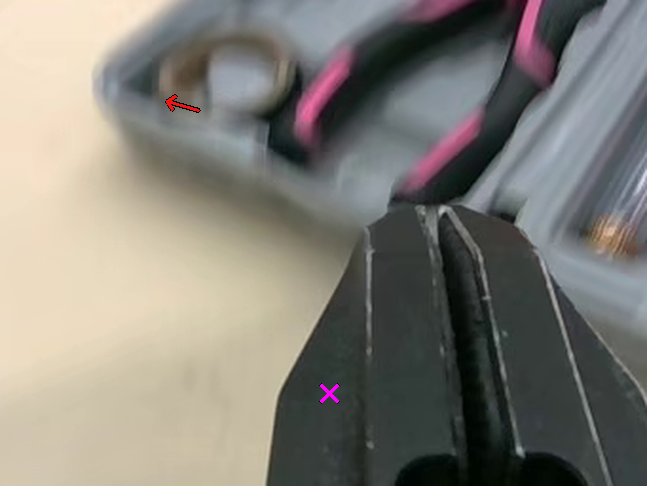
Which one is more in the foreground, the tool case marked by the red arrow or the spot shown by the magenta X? spot shown by the magenta X
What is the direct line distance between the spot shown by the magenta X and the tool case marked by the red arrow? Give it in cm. 17.7
